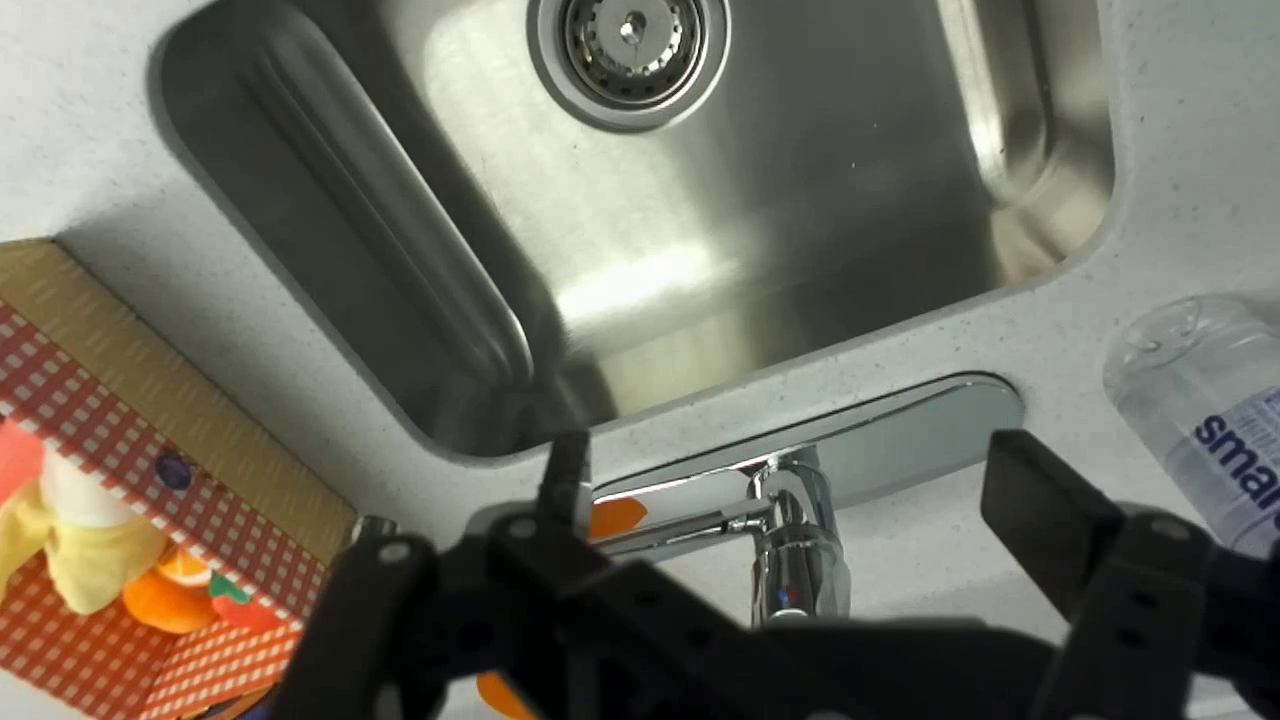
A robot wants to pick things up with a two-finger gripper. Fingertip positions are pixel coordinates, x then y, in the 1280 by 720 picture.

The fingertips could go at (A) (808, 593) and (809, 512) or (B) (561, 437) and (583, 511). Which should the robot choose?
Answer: A

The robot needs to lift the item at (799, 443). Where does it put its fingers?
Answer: [[730, 572], [866, 562]]

